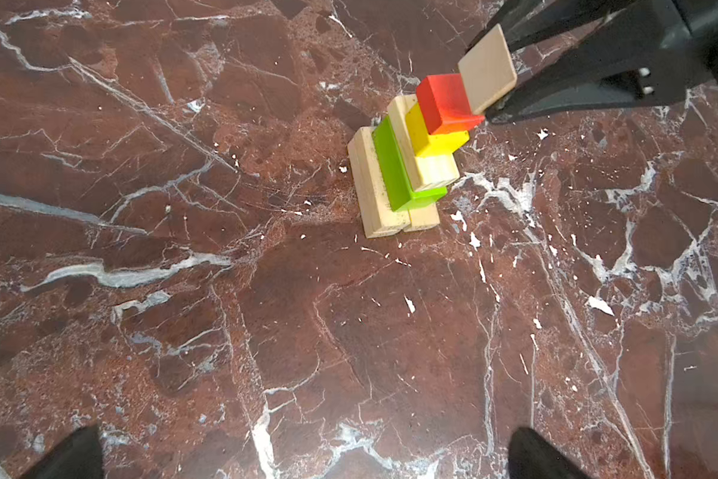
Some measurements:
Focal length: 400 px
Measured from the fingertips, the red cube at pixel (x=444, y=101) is 8 inches away.
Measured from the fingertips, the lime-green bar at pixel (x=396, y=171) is 9 inches away.
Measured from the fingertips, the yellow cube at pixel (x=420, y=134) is 8 inches away.
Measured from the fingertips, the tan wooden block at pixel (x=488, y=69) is 7 inches away.
